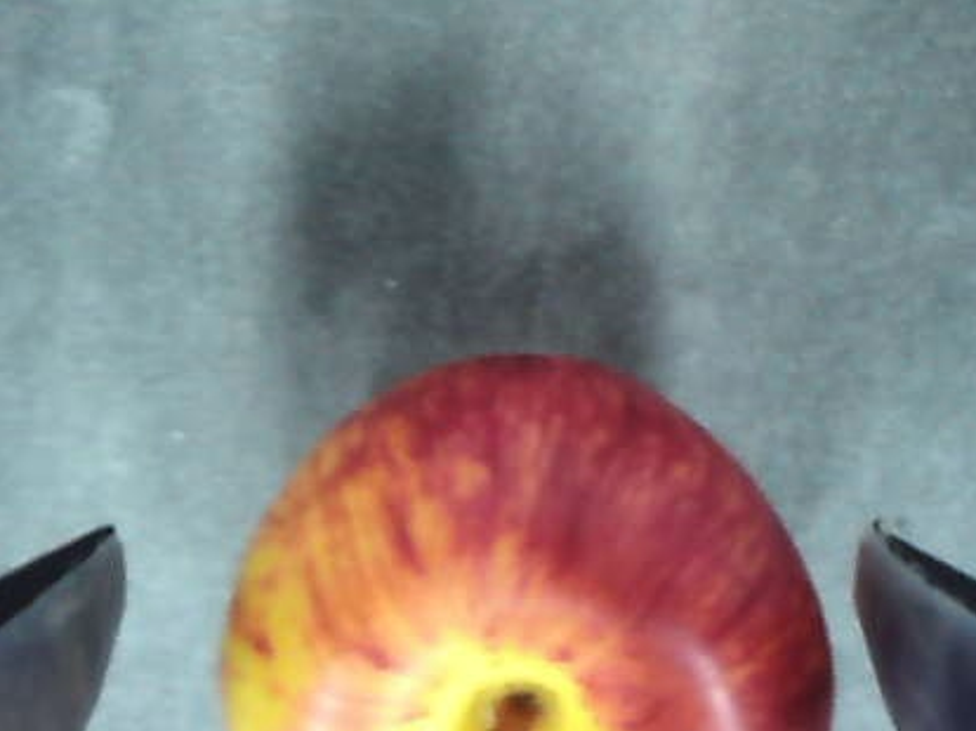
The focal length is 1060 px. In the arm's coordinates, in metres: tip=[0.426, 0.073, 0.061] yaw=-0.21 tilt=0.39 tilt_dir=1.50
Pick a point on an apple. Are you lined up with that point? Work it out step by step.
Apple: at (531, 637)
Spot straight below the gripper: (503, 555)
Gap right in the image: about 0.004 m
Gap up in the image: about -0.005 m
Image right, in the arm's axes = (cos(yaw), sin(yaw)) = (cos(-0.21), sin(-0.21)) = (0.978, -0.208)
Image up, in the arm's axes = (-sin(yaw), cos(yaw)) = (0.208, 0.978)
Move = gap right * image right + gap up * image up = 0.004 * (0.978, -0.208) + (-0.005) * (0.208, 0.978) = (0.003, -0.006) m
Goal = tip + move = (0.426, 0.073) + (0.003, -0.006) = (0.429, 0.067) m
Length of the move = sqrt(0.003^2 + (-0.006)^2) = 0.007 m
Lined up (within 0.02 m)? 0.007 < 0.02, so yes
